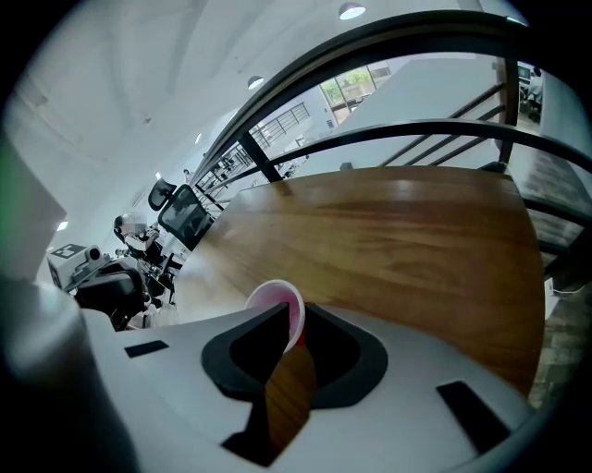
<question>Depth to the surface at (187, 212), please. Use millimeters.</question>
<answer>1063 millimeters</answer>
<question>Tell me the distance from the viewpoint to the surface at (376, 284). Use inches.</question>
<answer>6.4 inches</answer>
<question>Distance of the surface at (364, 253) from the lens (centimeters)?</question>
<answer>19.4 centimeters</answer>
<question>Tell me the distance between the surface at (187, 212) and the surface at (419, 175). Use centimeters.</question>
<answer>146.7 centimeters</answer>
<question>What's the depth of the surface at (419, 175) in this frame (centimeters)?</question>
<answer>21.0 centimeters</answer>
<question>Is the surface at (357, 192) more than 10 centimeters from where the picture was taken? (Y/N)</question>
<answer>Y</answer>
